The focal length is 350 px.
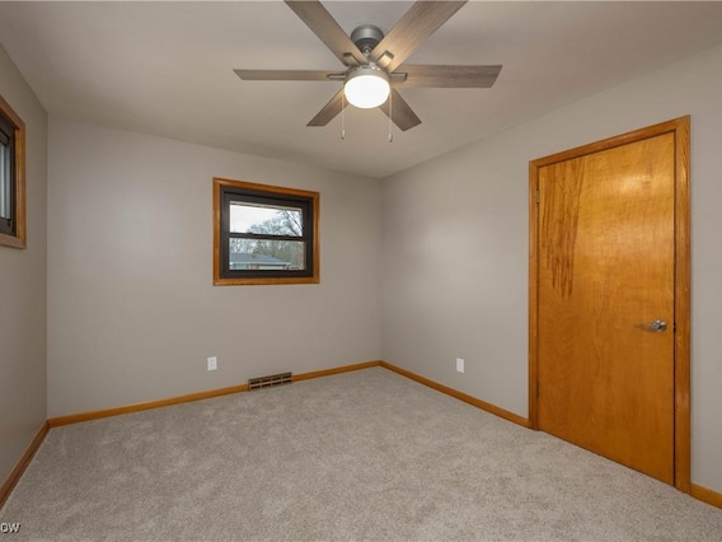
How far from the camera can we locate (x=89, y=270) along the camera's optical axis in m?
2.82

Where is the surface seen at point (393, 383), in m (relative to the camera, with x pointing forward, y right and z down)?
(3.78, 0.35, 1.22)

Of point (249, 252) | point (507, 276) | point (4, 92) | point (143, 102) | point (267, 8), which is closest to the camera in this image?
point (267, 8)

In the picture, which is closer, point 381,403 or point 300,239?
point 381,403

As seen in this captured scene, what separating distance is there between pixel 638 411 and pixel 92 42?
375 centimetres

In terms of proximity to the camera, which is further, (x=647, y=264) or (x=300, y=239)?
(x=300, y=239)

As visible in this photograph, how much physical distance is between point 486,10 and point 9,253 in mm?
2812

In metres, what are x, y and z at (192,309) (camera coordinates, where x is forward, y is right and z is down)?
(3.27, -1.59, 0.37)

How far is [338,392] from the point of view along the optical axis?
11.5 ft

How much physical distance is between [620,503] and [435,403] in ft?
4.97

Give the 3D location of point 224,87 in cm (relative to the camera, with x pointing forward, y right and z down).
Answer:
(225, -89, -119)

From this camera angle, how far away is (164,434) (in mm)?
2571

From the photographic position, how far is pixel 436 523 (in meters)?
1.70

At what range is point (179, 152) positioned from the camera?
3.19 metres

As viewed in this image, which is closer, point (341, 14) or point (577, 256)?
point (341, 14)

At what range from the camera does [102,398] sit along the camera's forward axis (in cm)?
286

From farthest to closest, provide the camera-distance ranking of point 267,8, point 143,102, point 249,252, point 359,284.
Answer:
point 359,284 → point 249,252 → point 143,102 → point 267,8

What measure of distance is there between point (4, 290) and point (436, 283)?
326 cm

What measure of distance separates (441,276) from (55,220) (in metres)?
3.38

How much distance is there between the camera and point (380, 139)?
3123 mm

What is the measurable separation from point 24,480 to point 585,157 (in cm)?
404

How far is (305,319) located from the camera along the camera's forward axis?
3.93 m

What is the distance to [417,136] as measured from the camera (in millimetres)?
3087
